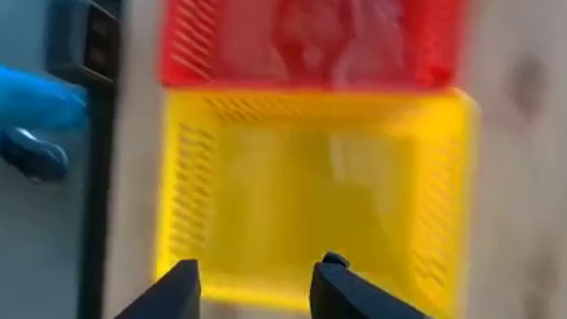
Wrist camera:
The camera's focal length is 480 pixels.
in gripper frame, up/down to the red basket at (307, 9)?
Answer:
up: 0.061 metres
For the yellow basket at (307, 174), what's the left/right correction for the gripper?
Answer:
right: 0.045 metres
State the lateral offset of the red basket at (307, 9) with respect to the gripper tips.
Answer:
right: 0.045 metres
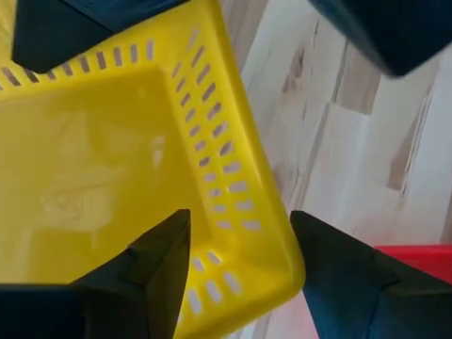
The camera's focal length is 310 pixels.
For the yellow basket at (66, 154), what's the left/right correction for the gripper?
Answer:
left: 0.111 metres
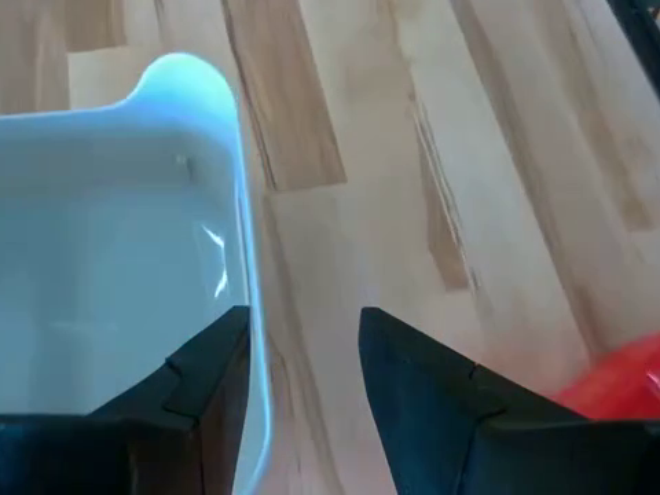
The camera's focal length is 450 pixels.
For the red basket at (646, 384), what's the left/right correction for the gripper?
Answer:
right: 0.145 metres
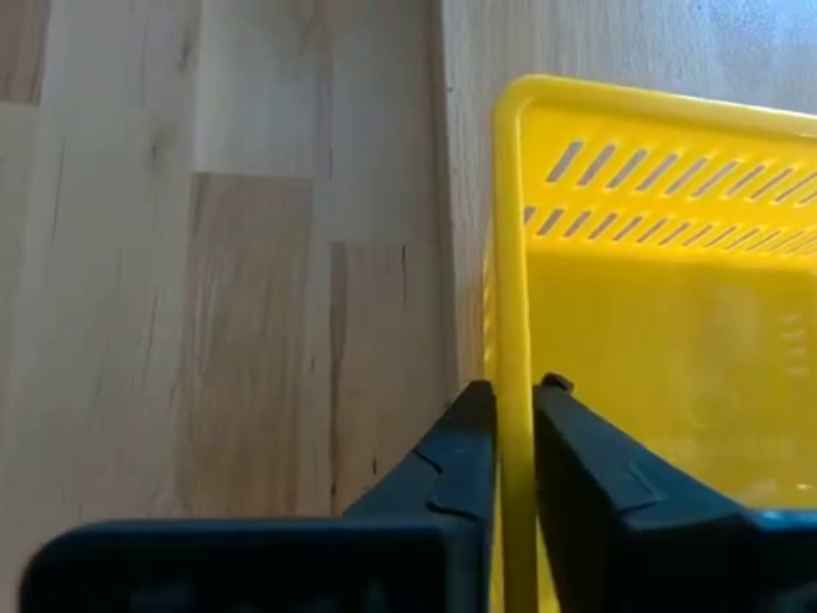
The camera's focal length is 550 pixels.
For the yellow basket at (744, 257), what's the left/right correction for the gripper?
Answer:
right: 0.080 metres
